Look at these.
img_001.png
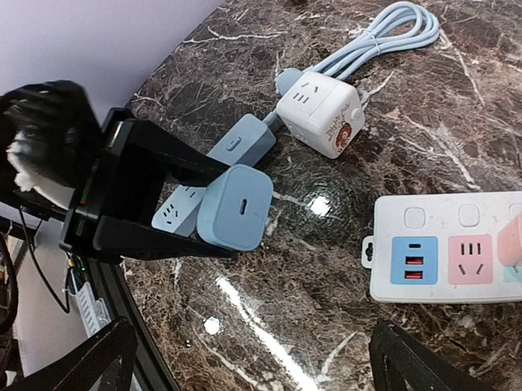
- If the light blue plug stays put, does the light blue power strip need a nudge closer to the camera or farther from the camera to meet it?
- closer
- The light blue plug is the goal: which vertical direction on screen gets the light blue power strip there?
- down
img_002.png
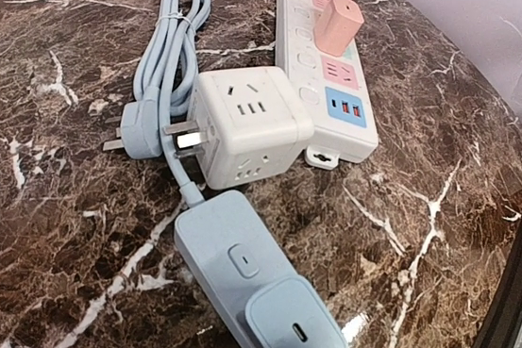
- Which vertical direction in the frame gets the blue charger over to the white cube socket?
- up
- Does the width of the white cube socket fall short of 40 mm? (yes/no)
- no
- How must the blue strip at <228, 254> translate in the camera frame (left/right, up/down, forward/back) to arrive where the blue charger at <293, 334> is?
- 28 mm right, then 20 mm down, then 53 mm back
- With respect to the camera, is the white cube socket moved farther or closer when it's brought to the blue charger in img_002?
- closer
